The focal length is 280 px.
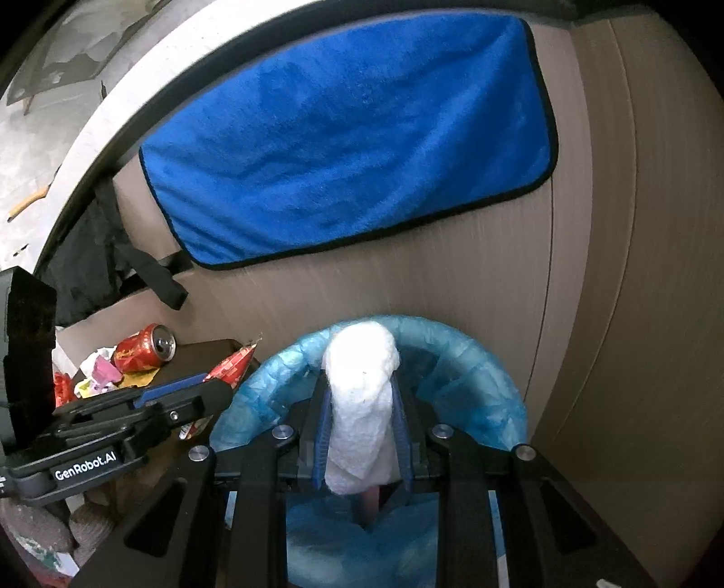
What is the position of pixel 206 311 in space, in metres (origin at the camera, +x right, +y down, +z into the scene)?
(-0.189, 0.007, 0.305)

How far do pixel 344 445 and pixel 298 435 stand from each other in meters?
0.032

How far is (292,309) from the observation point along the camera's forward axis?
28.5cm

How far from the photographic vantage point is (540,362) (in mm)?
295

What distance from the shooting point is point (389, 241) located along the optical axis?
22.9 cm

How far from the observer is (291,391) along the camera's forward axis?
0.246m

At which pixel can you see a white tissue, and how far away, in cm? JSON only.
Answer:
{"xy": [360, 407], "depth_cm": 10.0}

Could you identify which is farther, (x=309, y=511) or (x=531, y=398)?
(x=531, y=398)

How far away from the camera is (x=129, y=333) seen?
366mm

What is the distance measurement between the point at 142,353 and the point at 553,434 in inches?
23.84

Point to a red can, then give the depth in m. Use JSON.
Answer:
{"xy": [144, 348], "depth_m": 0.287}

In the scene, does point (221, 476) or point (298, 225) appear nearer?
point (221, 476)

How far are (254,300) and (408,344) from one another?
16.6 centimetres

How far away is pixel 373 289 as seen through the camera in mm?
260

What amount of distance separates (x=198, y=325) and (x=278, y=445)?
317 millimetres

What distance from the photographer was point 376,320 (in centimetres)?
26.2

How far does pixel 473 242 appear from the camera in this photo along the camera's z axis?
0.220 meters

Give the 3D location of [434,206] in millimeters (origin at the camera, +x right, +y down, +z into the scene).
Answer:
(56, -75, 195)

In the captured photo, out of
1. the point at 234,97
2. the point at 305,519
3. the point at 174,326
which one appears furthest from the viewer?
the point at 174,326
